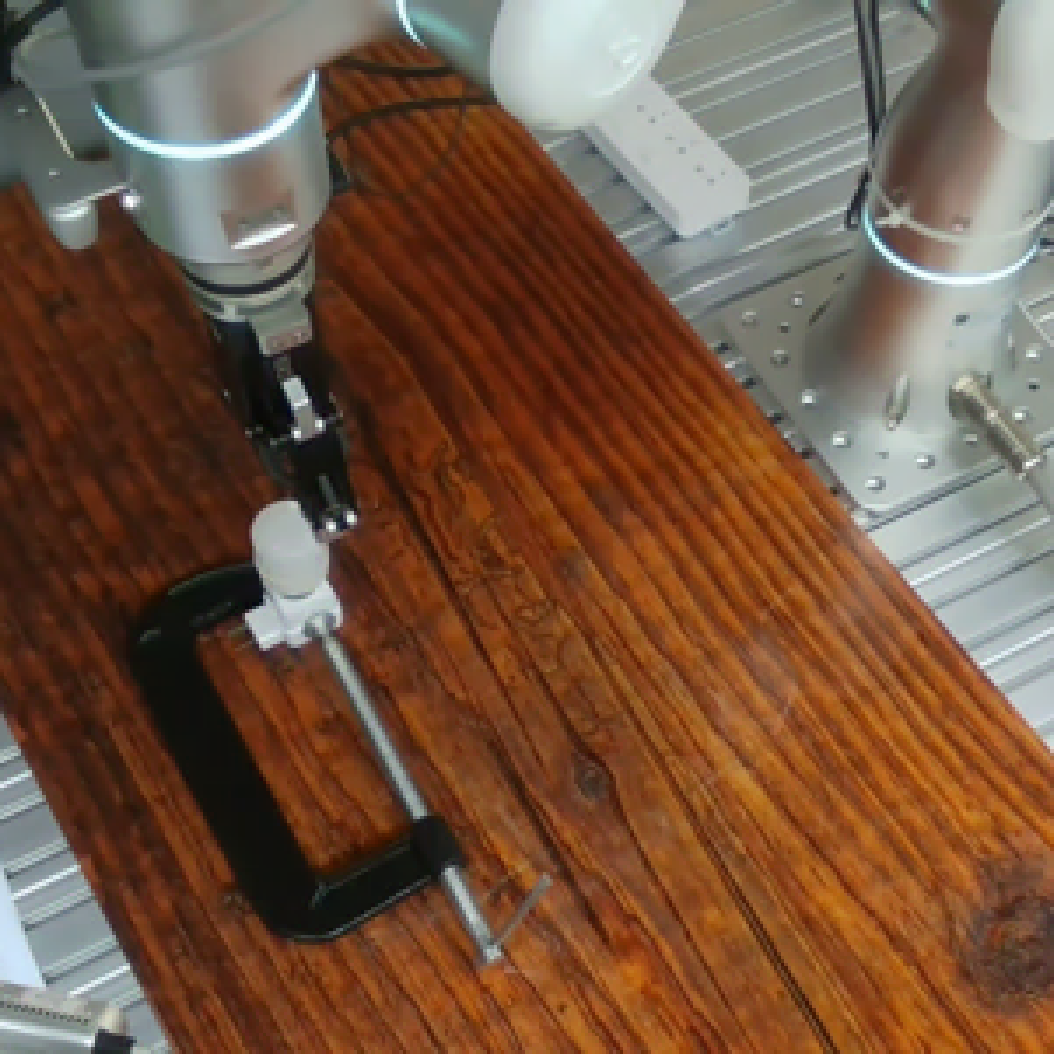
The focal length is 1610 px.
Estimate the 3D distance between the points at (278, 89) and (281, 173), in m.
0.045
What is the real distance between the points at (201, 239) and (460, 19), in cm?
17.4
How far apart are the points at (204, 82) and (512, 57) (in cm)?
13.2
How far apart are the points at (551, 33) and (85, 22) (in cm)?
19.3
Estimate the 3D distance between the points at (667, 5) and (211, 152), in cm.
20.7
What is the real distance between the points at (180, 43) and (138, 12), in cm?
2.1
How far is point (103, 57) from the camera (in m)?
0.673
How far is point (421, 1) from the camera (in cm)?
66.9
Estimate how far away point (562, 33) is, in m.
0.640
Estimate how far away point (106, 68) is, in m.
0.676
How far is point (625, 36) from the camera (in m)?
0.664
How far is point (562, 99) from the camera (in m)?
0.667
